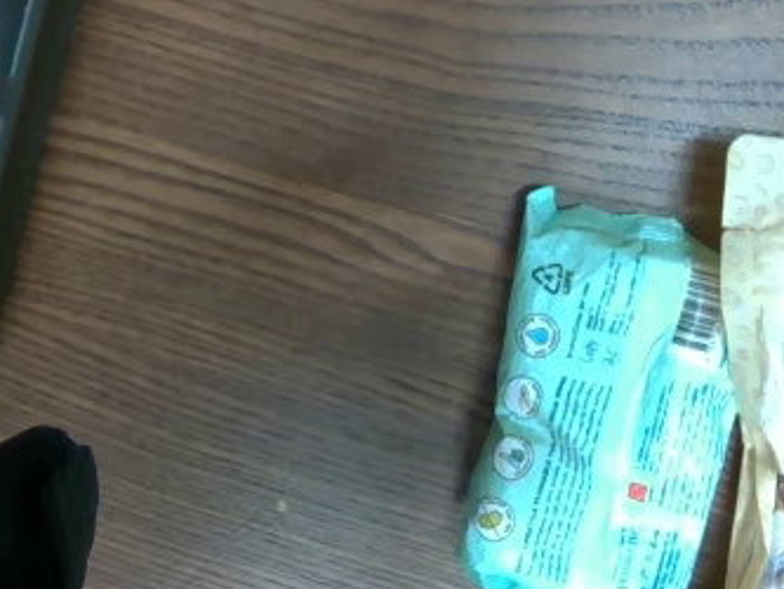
From the teal packet, is the gripper toward the left or right edge of the image?

Left

is the gripper left of the barcode?

Yes

For the barcode to reach the teal packet, which vertical direction in the image does it need to move?

Down

